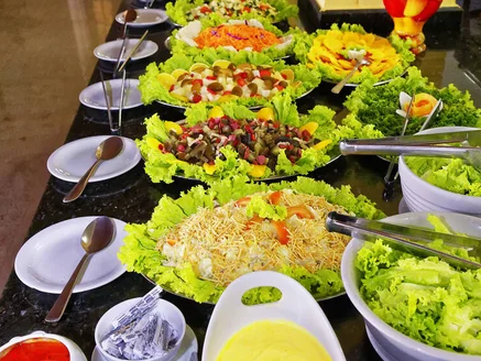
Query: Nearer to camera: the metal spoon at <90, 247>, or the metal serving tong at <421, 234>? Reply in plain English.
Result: The metal serving tong, it seems.
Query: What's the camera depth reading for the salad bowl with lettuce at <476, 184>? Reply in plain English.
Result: Around 105.5 cm.
